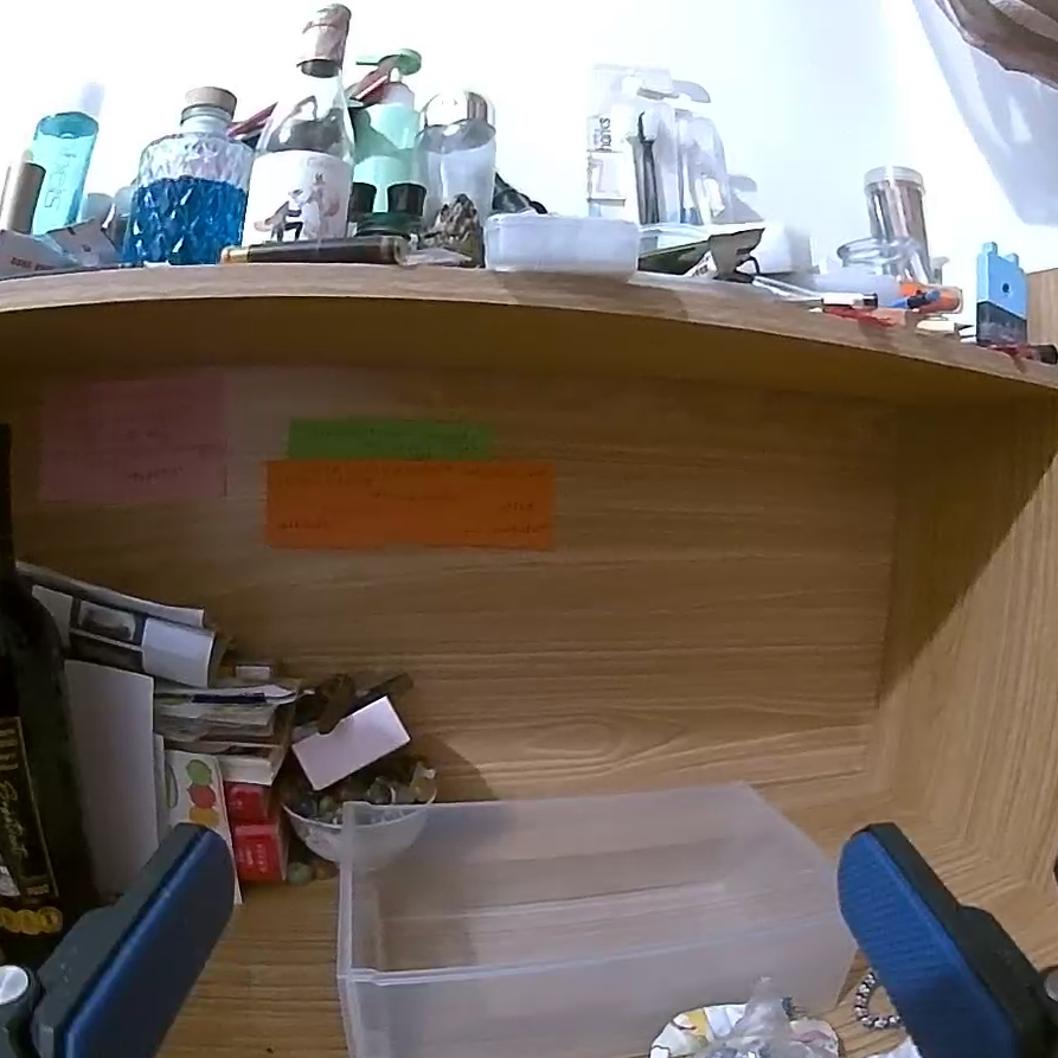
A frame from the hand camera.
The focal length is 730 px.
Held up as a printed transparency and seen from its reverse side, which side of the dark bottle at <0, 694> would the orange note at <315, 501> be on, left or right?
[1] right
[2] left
2
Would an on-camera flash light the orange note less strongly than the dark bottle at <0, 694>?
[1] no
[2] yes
2
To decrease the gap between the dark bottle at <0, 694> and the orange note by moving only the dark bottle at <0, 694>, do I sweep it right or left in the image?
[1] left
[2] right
2
